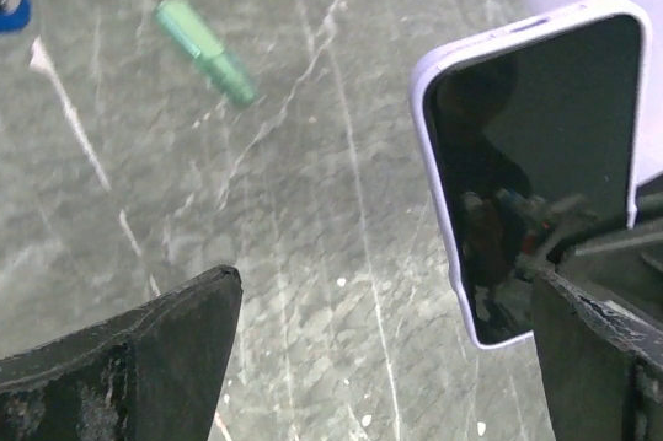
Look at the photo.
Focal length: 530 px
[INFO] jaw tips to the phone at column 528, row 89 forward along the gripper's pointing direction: 1.9 inches
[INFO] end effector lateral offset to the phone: right: 1.6 inches
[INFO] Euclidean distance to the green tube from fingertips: 11.0 inches
